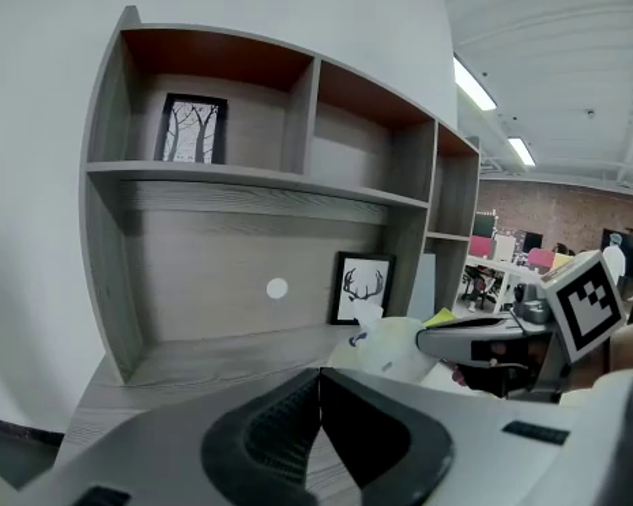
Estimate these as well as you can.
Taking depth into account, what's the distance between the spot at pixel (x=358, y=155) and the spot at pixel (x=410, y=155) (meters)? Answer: 0.132 meters.
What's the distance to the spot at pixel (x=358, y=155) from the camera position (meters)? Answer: 0.476 meters.
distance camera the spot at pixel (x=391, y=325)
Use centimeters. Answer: 20.7 centimeters.
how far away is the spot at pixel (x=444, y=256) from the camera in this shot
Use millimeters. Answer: 630 millimeters.
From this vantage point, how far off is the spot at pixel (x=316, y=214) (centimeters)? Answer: 45.0 centimeters.
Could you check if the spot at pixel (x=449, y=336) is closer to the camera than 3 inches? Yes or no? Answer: No.
